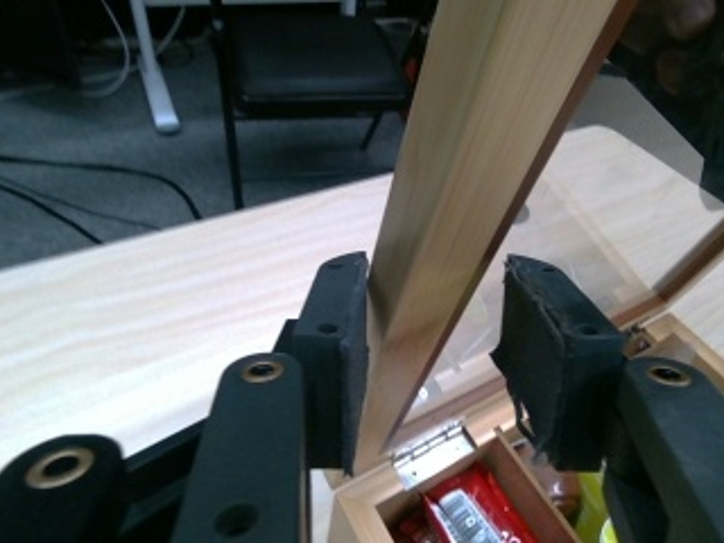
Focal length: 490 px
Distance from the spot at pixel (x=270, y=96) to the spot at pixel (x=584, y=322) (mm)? Just about 1047 millimetres.
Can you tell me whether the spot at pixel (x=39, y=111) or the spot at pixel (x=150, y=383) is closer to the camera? The spot at pixel (x=150, y=383) is nearer the lens.
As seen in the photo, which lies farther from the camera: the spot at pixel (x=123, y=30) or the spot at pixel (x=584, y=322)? The spot at pixel (x=123, y=30) is further.
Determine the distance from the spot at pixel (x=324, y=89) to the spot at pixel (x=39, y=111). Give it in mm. Roughly 1065 millimetres in a straight line.
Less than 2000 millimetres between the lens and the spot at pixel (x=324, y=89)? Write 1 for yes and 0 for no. 1
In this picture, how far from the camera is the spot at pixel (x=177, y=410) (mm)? 297 millimetres.
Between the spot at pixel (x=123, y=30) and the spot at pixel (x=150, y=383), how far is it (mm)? That's roughly 1891 millimetres.
